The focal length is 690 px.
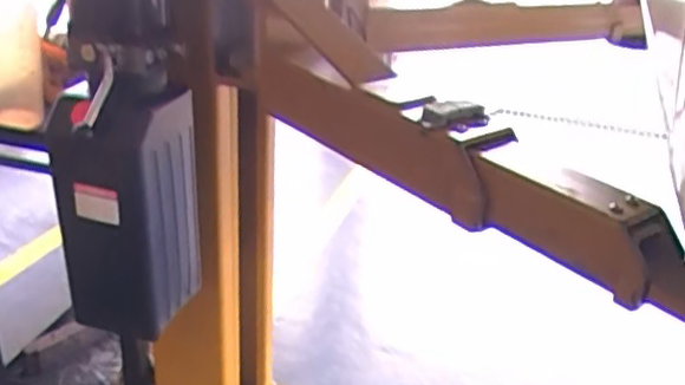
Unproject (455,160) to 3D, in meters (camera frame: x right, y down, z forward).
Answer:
(0.134, -0.038, 0.818)

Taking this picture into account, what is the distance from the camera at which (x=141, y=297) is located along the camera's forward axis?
120.2 cm

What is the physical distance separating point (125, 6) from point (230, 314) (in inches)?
30.74

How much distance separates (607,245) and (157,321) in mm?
841

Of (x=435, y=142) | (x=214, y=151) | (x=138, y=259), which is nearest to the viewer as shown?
(x=435, y=142)

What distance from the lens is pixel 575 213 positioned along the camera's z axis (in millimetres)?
693

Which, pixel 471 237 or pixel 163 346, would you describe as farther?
pixel 471 237

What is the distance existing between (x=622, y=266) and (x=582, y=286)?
1645 millimetres

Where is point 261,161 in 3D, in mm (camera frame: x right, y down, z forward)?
(-176, -68, 1505)

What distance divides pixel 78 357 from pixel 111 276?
99.6 cm

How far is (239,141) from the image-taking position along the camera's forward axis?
150.0 centimetres

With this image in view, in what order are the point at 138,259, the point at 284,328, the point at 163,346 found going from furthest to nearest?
the point at 284,328, the point at 163,346, the point at 138,259

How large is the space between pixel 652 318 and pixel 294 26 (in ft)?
5.812

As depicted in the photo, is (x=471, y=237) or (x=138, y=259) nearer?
(x=138, y=259)

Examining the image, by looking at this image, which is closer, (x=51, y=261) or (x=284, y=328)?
(x=284, y=328)

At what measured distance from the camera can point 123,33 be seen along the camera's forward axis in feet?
3.540

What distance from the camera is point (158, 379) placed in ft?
5.247

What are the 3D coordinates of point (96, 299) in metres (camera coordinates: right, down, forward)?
(-0.427, 0.185, 1.197)

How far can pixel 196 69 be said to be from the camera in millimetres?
1169

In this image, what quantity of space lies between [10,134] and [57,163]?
1.745 ft

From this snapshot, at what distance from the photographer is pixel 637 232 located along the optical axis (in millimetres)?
665

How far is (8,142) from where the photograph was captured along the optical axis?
5.116 ft

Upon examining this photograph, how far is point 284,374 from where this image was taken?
2.209 m
